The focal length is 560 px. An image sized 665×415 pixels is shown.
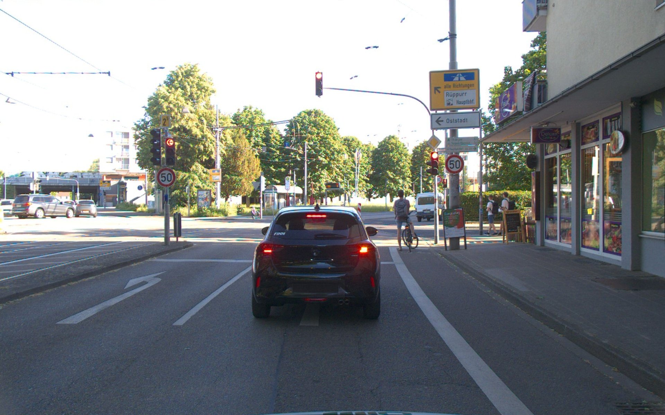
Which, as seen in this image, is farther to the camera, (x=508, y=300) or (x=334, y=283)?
(x=508, y=300)

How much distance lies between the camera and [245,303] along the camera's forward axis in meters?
8.32

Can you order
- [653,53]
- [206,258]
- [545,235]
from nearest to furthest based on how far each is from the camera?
[653,53]
[206,258]
[545,235]

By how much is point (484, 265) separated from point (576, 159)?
373 cm

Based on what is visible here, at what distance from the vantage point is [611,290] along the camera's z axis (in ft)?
27.6

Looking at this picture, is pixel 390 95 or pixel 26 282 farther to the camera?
pixel 390 95

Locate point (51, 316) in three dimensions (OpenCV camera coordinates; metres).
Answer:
(-3.74, 1.41, 7.30)

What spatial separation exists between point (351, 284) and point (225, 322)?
1649 mm

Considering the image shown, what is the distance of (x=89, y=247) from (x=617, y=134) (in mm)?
15685

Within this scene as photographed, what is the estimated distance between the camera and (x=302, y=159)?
76.0 metres

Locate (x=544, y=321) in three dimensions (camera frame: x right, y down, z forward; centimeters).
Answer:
(270, 147, 731)

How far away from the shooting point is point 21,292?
848 centimetres

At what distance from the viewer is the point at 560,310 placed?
7.39 meters

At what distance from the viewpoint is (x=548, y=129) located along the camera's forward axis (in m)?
13.8

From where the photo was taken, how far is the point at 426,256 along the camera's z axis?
1585 cm

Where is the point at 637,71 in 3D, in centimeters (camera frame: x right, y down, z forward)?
(454, -193, 848)

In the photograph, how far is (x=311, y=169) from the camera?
249 ft

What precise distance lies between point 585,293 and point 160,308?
6.24 m

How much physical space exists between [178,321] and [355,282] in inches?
90.0

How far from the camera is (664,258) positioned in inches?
389

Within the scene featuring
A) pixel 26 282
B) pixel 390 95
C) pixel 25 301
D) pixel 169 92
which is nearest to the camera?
pixel 25 301

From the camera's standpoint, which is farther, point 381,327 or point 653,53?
point 653,53

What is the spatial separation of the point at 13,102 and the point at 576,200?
3297cm
